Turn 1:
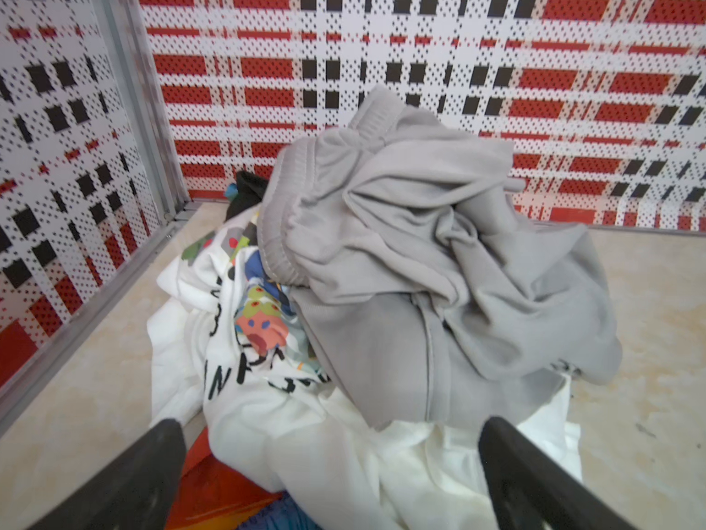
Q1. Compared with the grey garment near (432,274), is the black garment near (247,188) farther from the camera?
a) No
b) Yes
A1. b

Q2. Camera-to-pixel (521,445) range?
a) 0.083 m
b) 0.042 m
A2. a

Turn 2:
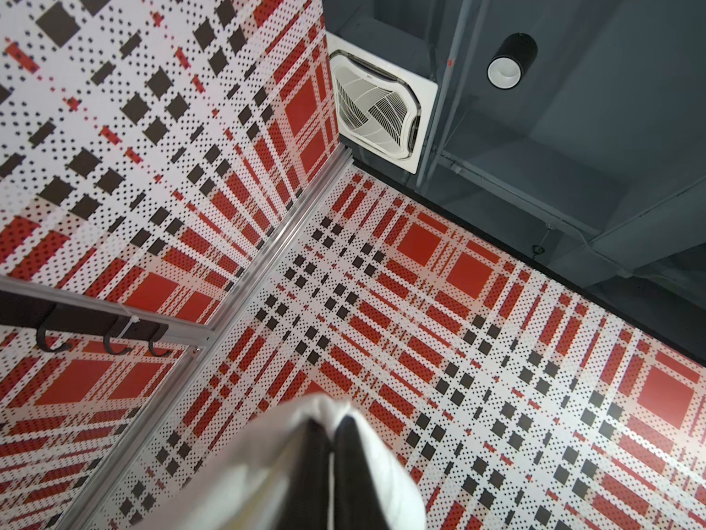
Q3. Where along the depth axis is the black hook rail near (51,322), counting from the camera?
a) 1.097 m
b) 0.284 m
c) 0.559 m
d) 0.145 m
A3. b

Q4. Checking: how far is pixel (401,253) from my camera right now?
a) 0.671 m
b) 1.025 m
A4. a

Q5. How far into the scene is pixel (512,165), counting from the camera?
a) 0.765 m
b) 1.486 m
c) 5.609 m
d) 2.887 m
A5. d

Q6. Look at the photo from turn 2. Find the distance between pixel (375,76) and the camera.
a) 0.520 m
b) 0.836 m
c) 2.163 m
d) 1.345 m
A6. c

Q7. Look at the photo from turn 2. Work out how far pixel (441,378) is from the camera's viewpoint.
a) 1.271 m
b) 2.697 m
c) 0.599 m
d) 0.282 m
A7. c

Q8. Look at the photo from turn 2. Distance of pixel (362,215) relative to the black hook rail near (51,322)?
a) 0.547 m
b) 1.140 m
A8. a

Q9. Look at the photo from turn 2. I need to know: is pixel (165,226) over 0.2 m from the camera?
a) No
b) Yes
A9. b

